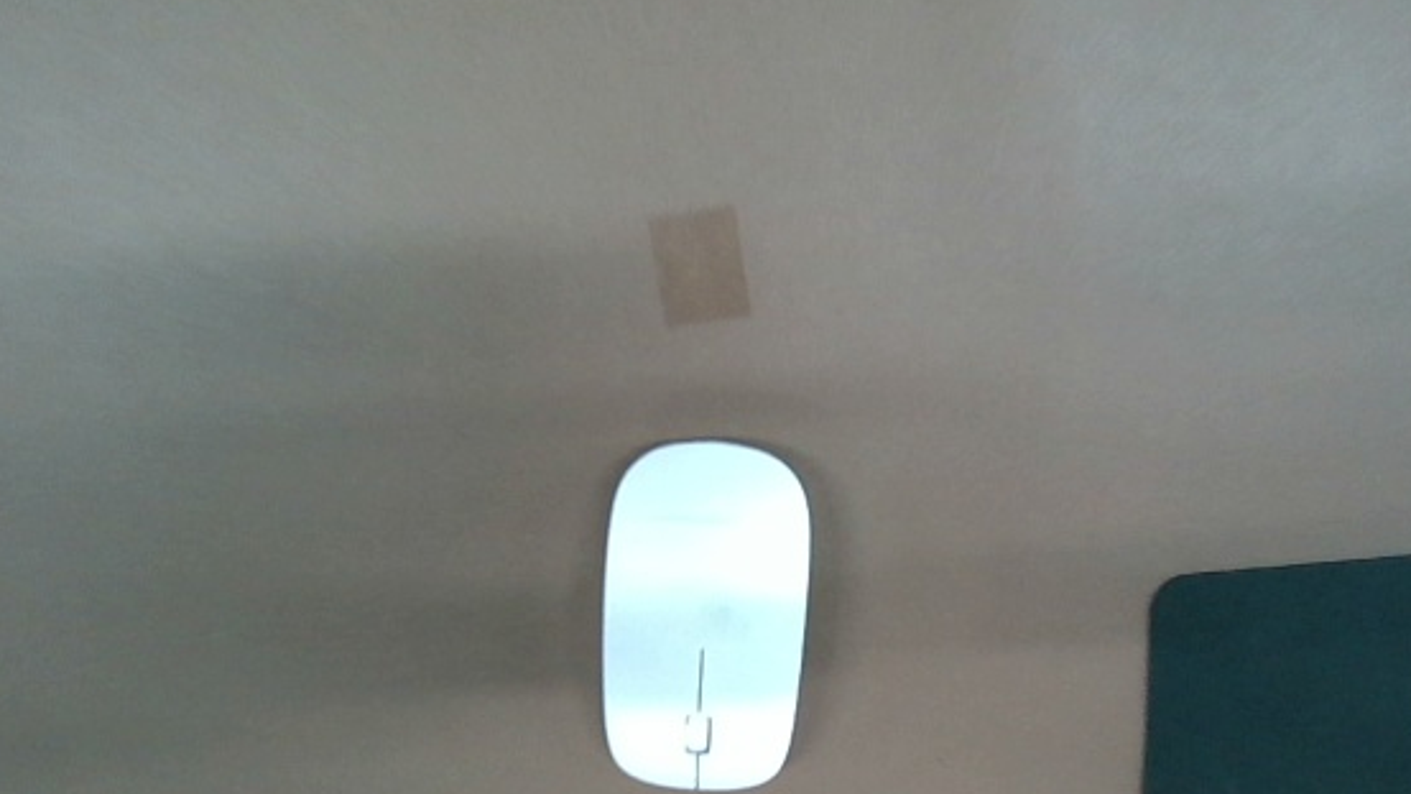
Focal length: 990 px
Input: Can u tell how long the mouse is
A: 52 millimeters
B: 36 millimeters
C: 76 millimeters
D: 111 millimeters
Output: D
Input: how wide the mouse is?
A: 116 millimeters
B: 229 millimeters
C: 59 millimeters
Output: C
Input: What's the depth of the mouse in this frame?
A: 178 millimeters
B: 286 millimeters
Output: B
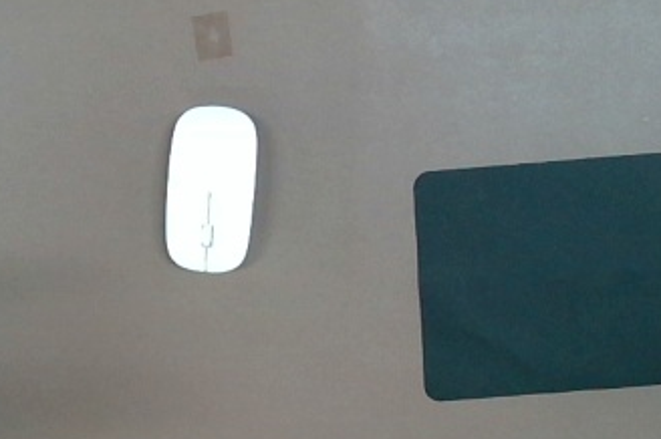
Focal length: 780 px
Input: Can u tell how long the white mouse is
A: 110 millimeters
B: 66 millimeters
Output: A
Input: how wide the white mouse is?
A: 58 millimeters
B: 85 millimeters
Output: A
Input: What's the depth of the white mouse in this frame?
A: 58 millimeters
B: 523 millimeters
C: 252 millimeters
D: 121 millimeters
Output: B
